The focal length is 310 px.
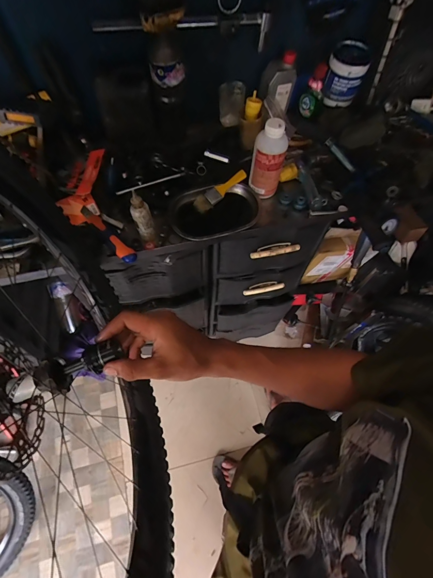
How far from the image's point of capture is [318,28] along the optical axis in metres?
0.736

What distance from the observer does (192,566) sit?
114.4cm

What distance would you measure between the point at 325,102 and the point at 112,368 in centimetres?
91.0

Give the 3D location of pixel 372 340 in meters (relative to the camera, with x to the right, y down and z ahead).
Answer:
(0.671, 0.222, 1.324)

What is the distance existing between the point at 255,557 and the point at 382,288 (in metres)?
1.278

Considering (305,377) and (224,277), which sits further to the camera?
(224,277)

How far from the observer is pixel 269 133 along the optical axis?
64.2 cm

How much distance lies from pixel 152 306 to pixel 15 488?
0.768 meters

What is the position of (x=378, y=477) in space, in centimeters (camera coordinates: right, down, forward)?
(12.4, 14.4, 23.5)

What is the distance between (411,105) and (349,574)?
1092 mm

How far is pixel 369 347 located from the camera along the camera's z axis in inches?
52.47

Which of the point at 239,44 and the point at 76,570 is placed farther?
the point at 76,570

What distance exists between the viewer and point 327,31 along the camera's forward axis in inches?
29.26

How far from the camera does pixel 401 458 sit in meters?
0.227

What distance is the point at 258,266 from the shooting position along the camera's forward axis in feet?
3.127

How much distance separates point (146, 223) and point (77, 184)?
204mm

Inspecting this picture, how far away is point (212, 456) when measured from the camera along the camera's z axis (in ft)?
4.224

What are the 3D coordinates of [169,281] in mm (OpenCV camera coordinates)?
(-135, -21, 877)

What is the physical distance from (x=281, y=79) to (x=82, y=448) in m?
1.489

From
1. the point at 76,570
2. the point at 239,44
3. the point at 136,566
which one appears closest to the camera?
the point at 136,566

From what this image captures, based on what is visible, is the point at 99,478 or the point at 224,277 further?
the point at 99,478

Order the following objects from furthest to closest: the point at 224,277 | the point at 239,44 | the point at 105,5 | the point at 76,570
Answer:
the point at 76,570
the point at 224,277
the point at 239,44
the point at 105,5

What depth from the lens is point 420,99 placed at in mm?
873
